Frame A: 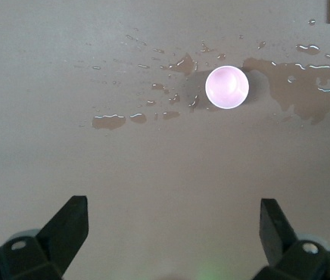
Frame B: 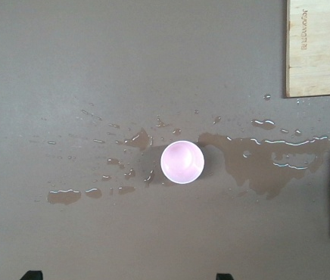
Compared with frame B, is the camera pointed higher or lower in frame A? lower
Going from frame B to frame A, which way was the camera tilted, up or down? down
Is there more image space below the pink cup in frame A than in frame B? yes
